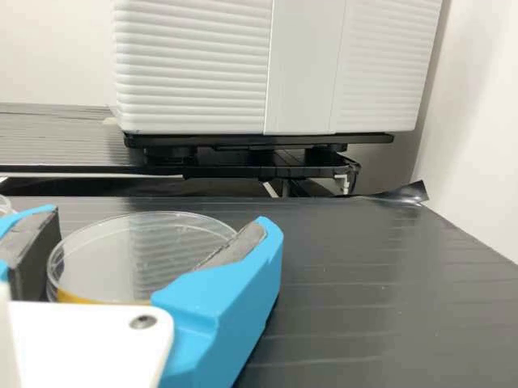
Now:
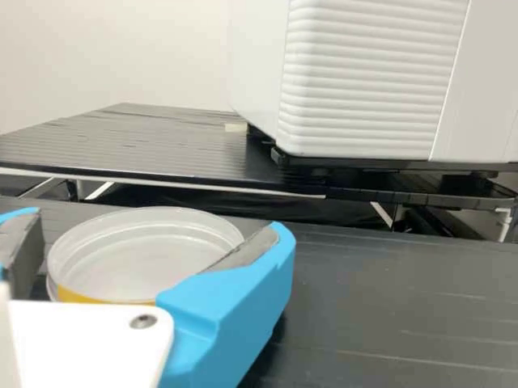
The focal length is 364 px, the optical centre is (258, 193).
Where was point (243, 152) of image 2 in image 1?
[112, 139]
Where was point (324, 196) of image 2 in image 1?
[183, 176]
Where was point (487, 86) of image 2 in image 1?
[303, 64]
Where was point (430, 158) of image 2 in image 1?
[264, 131]
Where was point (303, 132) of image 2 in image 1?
[134, 110]
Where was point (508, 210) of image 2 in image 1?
[345, 176]
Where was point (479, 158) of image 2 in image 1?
[307, 130]
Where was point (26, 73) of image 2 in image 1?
out of view
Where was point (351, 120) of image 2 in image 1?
[182, 97]
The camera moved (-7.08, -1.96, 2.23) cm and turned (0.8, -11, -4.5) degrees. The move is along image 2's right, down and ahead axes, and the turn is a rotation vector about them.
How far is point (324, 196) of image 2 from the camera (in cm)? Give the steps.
In image 1: (183, 176)
Lens distortion: small
Without the rotation = (183, 176) rotated by (-0.8, 11, 4.5) degrees = (255, 178)
Parallax in x = 255 - 324 = -69 px
Pixels from centre = 255 - 258 = -3 px
Depth = (focal length * move right - pixels from centre * move ahead) / parallax = (364 * (-7.08) - (-3) * 2.23) / (-69) = (-2577.12 - (-6.69)) / (-69) = -2570.43 / (-69) = 37.3 cm
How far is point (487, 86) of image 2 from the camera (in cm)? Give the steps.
In image 1: (303, 64)
Lens distortion: small
Without the rotation = (303, 64) rotated by (-0.8, 11, 4.5) degrees = (387, 71)
Parallax in x = 387 - 487 = -100 px
Pixels from centre = 387 - 258 = 129 px
Depth = (focal length * move right - pixels from centre * move ahead) / parallax = (364 * (-7.08) - 129 * 2.23) / (-100) = (-2577.12 - 287.67) / (-100) = -2864.79 / (-100) = 28.6 cm
